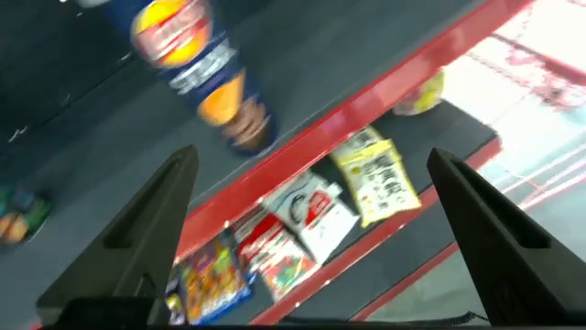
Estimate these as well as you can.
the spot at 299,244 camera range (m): 0.702
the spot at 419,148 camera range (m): 0.750
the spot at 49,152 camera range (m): 0.524
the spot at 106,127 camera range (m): 0.517
